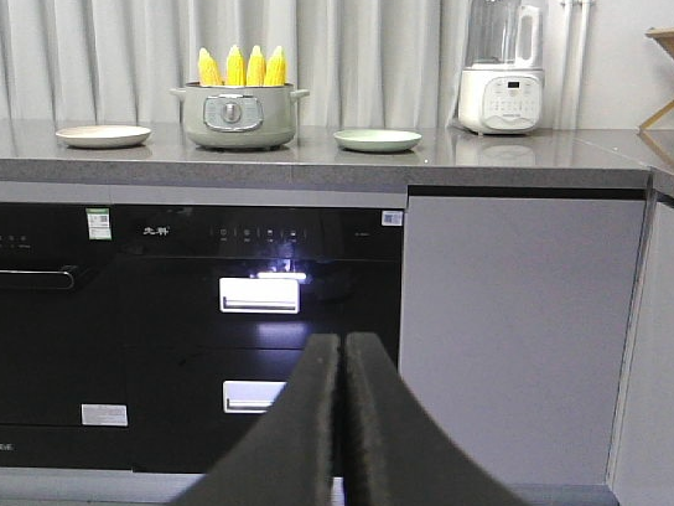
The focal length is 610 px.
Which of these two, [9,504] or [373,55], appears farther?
[373,55]

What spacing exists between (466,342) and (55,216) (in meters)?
0.878

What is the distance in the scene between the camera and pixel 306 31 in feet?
5.633

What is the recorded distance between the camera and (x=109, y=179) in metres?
1.208

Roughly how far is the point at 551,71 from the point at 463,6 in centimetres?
30.8

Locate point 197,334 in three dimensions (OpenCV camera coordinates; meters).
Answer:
(-0.294, 0.172, 1.318)

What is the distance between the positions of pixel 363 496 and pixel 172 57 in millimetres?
1844

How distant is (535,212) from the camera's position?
1.200 m

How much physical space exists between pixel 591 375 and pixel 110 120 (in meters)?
1.455

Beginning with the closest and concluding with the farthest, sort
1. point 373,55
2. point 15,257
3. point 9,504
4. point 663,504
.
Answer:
point 663,504 < point 15,257 < point 9,504 < point 373,55

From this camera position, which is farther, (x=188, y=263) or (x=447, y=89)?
(x=447, y=89)

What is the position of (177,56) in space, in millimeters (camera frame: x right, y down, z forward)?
(-458, -568, 1762)

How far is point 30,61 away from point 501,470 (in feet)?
5.480

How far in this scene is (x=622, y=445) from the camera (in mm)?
1339

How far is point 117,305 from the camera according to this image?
1301mm

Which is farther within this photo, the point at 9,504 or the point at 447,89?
the point at 447,89

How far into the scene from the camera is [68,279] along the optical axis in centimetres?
126.3

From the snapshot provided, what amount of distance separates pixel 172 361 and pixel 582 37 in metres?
1.358

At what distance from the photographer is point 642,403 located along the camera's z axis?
4.052 ft

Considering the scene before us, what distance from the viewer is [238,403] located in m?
1.370

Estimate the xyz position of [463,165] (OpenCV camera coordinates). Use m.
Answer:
(0.246, -0.169, 1.179)

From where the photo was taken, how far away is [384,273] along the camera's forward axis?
125.9cm

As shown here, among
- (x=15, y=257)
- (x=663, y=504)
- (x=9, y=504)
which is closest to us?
(x=663, y=504)
